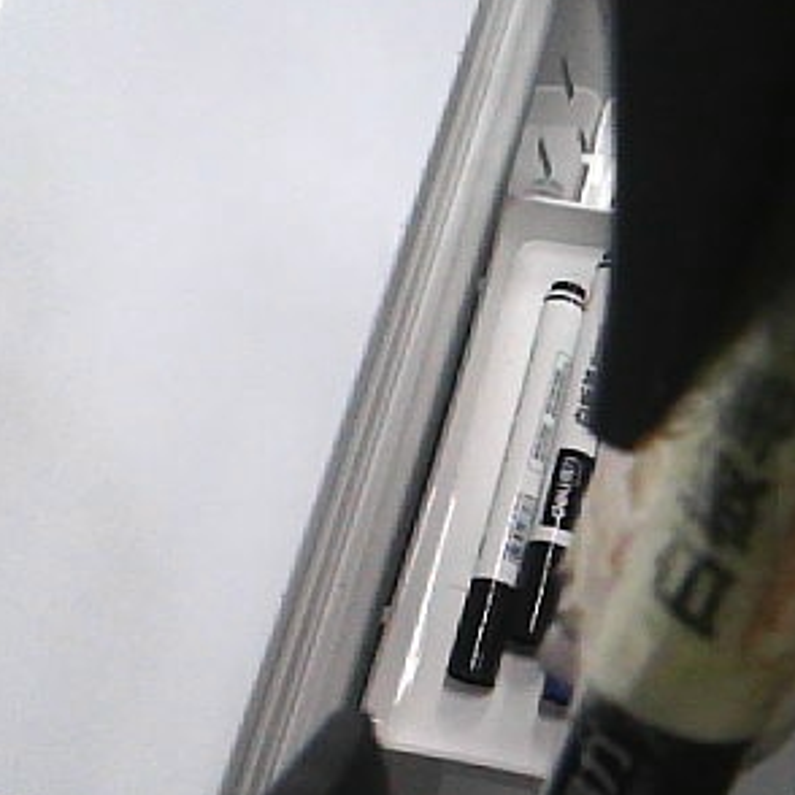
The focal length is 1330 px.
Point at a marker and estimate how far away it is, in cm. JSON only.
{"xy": [485, 625], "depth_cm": 41.4}
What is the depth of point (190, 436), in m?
0.25
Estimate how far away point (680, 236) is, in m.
0.09
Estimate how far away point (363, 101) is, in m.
0.29
